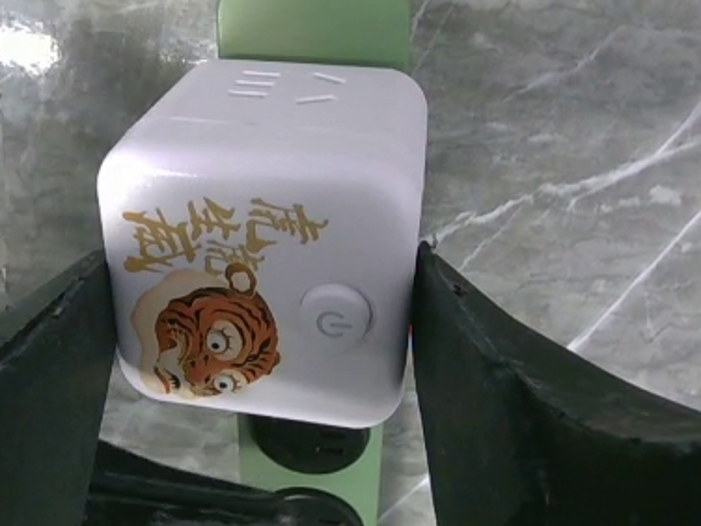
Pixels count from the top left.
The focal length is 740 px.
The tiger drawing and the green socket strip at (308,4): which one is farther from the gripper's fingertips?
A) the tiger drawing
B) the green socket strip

B) the green socket strip

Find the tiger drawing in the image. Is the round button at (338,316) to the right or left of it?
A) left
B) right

B) right

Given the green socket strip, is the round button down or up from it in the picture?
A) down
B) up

A) down

